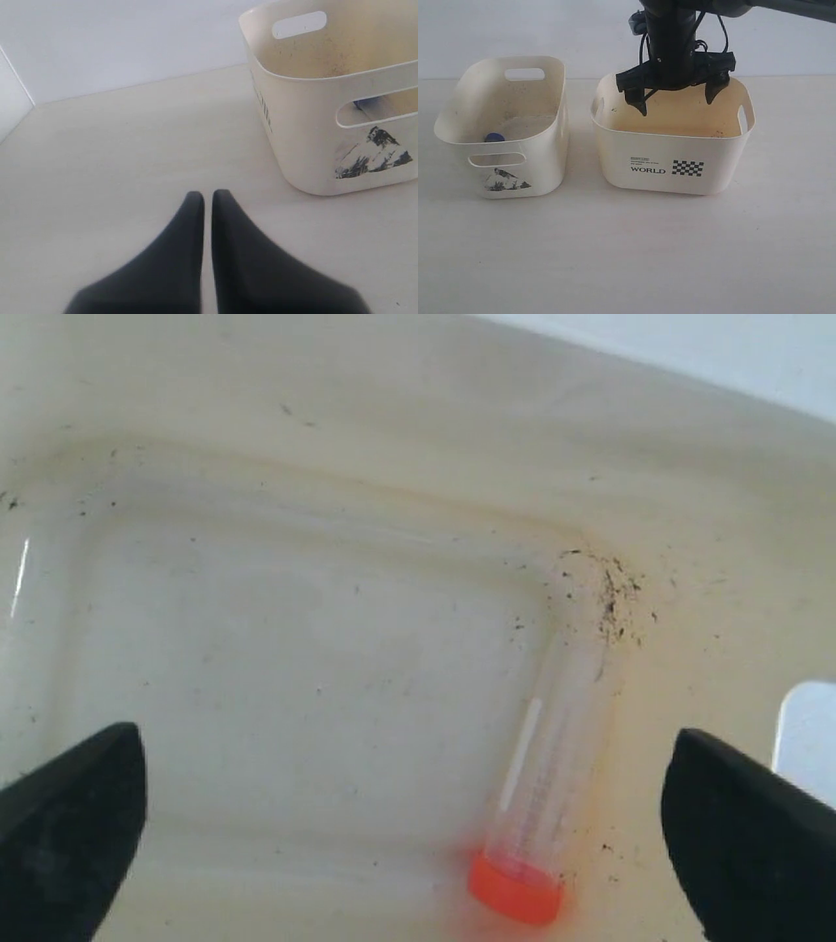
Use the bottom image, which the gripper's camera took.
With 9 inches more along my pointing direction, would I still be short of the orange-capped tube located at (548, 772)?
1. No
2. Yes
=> 1
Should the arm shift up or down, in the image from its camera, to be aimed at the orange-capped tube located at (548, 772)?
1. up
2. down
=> 2
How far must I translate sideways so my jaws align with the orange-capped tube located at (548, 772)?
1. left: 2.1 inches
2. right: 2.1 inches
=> 2
